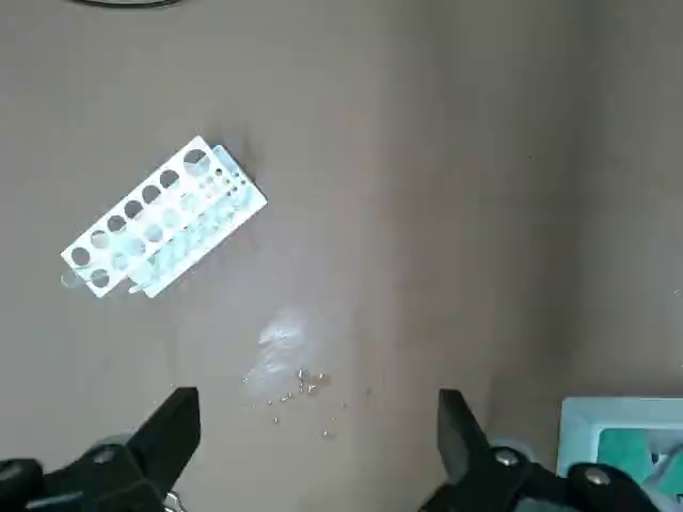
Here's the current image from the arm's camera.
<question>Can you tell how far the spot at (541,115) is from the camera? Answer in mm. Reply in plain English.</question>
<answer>It's about 552 millimetres away.</answer>
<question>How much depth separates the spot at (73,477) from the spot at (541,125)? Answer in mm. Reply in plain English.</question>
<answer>The spot at (541,125) is farther by 462 millimetres.</answer>
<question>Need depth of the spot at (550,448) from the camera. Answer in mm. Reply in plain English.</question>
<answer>Estimated at 634 millimetres.</answer>
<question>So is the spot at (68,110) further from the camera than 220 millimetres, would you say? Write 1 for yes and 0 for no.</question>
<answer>1</answer>
